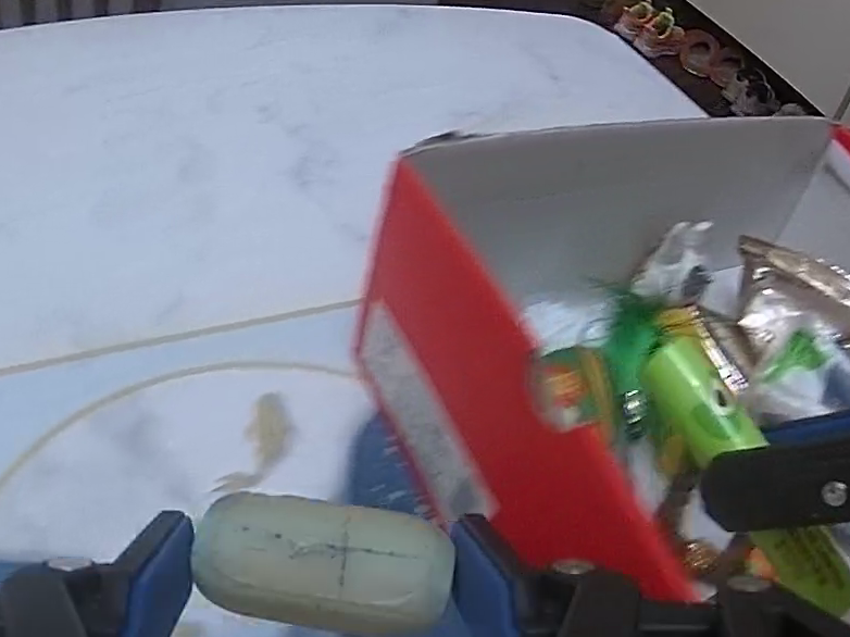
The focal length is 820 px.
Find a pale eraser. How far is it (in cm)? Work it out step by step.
Pixel: (321, 571)
Edges: (312, 629), (331, 502)
Span in pixels = √((331 − 312)² + (629 − 502)²) = 128 px
Actual span ≈ 2.5 cm
Depth = focal length × actual span / span in pixels = 820 × 2.5 / 128 = 16.0 cm
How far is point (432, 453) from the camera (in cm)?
30.2
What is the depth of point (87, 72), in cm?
48.0
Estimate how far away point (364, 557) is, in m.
0.15
